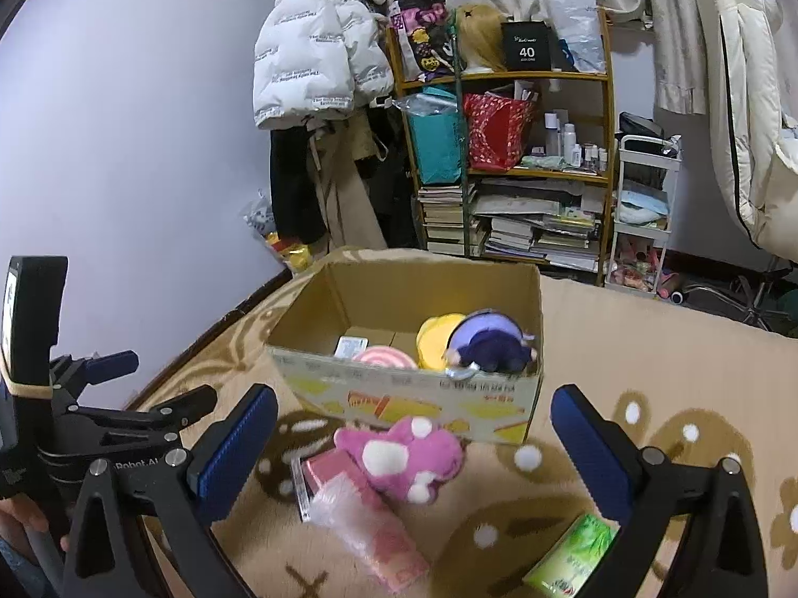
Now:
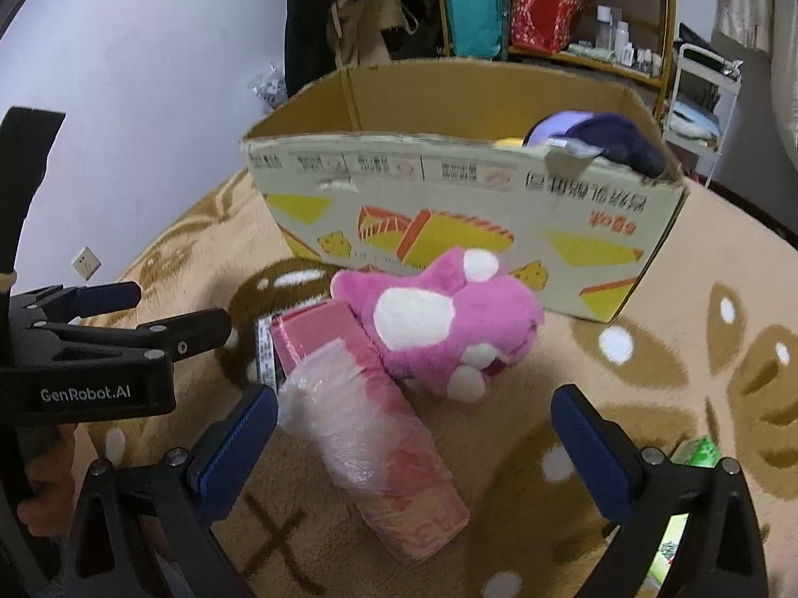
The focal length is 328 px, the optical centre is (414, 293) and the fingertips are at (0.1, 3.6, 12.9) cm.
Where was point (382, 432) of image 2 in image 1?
[371, 522]
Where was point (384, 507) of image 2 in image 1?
[374, 563]
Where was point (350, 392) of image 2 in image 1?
[352, 501]
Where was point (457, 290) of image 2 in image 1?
[409, 442]
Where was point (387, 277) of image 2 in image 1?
[368, 432]
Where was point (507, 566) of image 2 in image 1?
out of view
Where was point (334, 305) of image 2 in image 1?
[338, 452]
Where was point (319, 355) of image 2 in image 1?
[333, 481]
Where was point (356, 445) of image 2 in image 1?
[356, 530]
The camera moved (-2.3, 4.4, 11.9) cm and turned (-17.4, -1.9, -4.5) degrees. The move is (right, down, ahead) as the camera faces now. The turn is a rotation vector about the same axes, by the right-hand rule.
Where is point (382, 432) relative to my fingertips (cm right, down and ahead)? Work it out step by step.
Match in image 1: (371, 522)
Lens distortion: too large to triangulate
Depth: about 13.0 cm
Right of the camera: about -1.4 cm
Down from the camera: about 5.9 cm
Offset = (right, down, depth) - fingertips = (-1.4, 5.9, 13.0) - (0.1, 3.6, 12.9) = (-1.5, 2.3, 0.1) cm
If I closed now, would that point be between the fingertips? no
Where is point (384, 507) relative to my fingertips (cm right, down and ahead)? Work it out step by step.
Match in image 1: (374, 563)
Lens distortion: too large to triangulate
Depth: about 11.7 cm
Right of the camera: about -1.3 cm
Down from the camera: about 9.1 cm
Offset = (right, down, depth) - fingertips = (-1.3, 9.1, 11.7) - (0.1, 3.6, 12.9) = (-1.4, 5.5, -1.2) cm
If I closed now, would that point be between the fingertips? no
